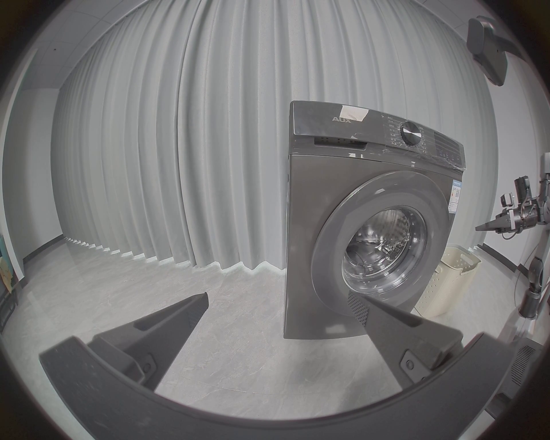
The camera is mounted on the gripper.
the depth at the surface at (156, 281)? About 827 millimeters
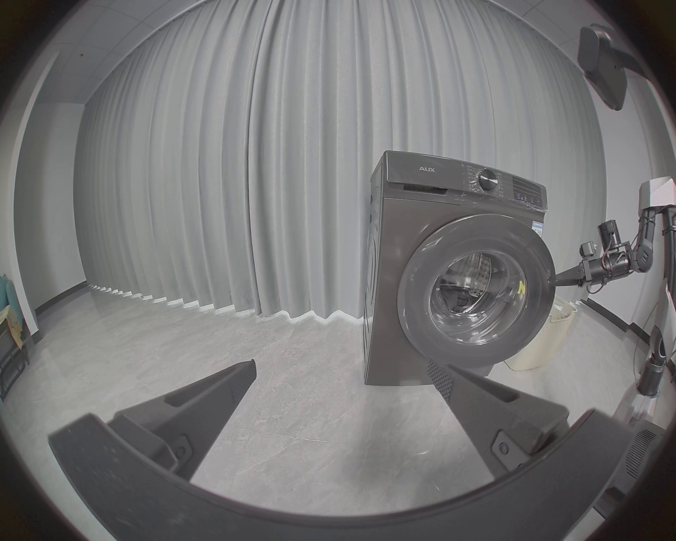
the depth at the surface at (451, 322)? About 573 millimeters
